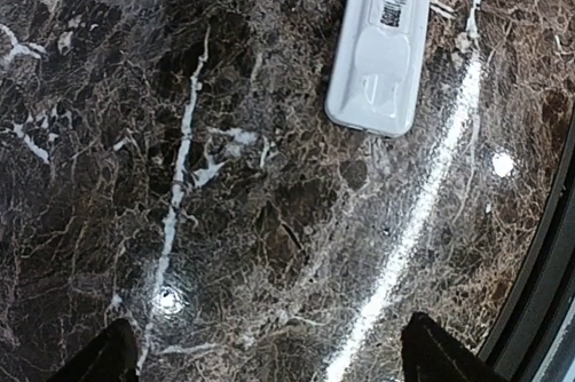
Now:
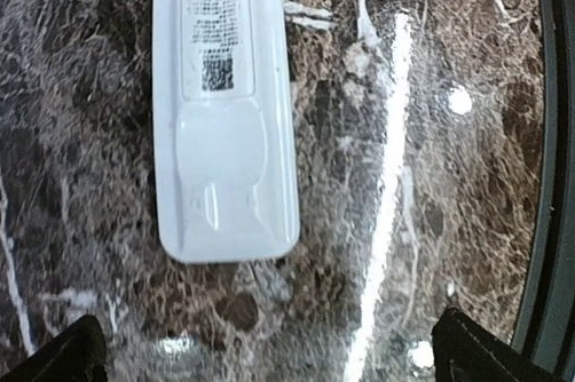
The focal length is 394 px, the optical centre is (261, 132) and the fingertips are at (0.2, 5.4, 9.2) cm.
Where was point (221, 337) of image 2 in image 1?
[336, 190]
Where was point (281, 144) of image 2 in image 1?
[415, 68]
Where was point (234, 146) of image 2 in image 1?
[391, 58]
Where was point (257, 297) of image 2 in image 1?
[368, 167]
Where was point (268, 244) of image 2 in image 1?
[394, 124]
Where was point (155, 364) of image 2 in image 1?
[281, 198]
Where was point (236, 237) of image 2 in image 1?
[379, 112]
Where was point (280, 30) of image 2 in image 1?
[427, 6]
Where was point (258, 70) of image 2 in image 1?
[412, 23]
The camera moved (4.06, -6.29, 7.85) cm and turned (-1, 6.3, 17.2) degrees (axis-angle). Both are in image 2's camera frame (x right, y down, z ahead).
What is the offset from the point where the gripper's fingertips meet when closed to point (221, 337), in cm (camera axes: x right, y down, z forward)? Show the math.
In image 1: (336, 190)
Lens distortion: too large to triangulate
Depth by eye ~ 13.9 cm
Right of the camera ~ -1.6 cm
Down from the camera ~ 8.1 cm
Offset = (right, down, depth) - fingertips = (-1.6, 8.1, 13.9) - (0.2, 5.4, 9.2) = (-1.8, 2.7, 4.7) cm
Between the fingers? no
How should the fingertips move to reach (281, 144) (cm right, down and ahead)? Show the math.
In image 1: (415, 68)
Lens distortion: too large to triangulate
Depth by eye ~ 12.9 cm
Right of the camera = (x - centre x) * depth / focal length = (281 - 261) * 12.9 / 394 = 0.7 cm
Down from the camera = (y - centre y) * depth / focal length = (144 - 132) * 12.9 / 394 = 0.4 cm
Offset = (right, down, depth) - fingertips = (0.7, 0.4, 12.9) - (0.2, 5.4, 9.2) = (0.5, -5.0, 3.7) cm
Between the fingers? no
